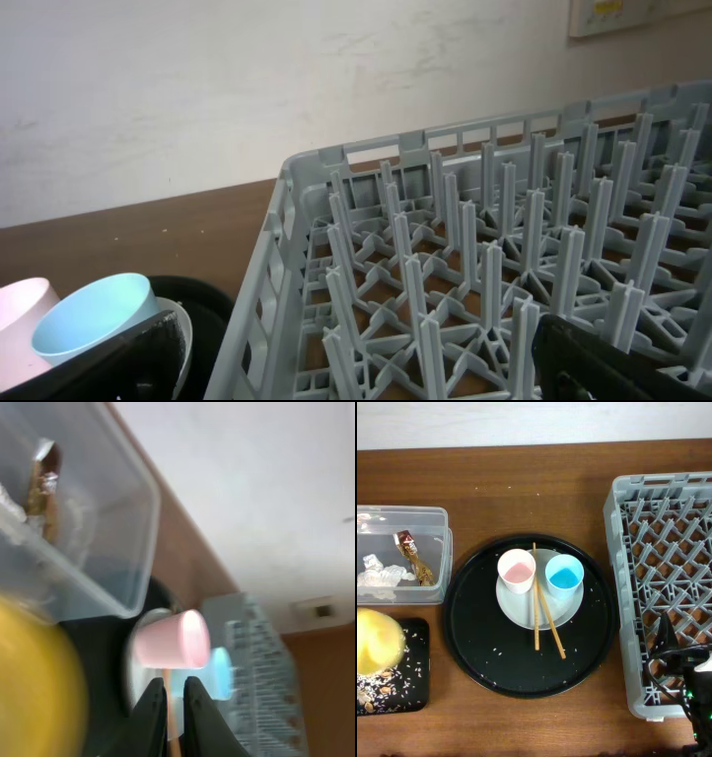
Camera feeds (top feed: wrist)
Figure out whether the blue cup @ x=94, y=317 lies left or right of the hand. left
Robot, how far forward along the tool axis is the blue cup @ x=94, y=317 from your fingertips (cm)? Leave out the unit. 14.4
